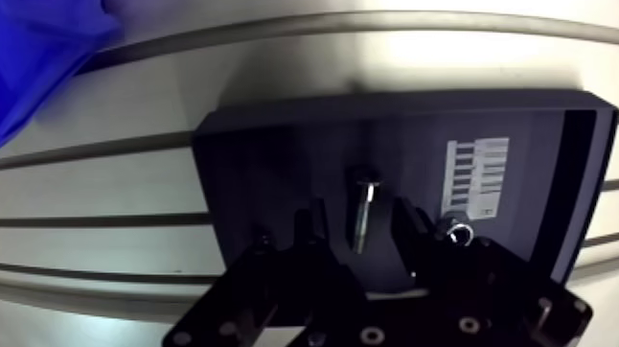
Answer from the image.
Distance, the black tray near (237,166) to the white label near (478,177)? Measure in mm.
Approx. 126 mm

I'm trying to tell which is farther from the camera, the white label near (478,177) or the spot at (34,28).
The white label near (478,177)

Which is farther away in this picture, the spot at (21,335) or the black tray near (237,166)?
The spot at (21,335)

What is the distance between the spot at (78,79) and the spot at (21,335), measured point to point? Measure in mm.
Approx. 308 mm

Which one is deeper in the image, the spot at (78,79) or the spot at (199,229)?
The spot at (199,229)

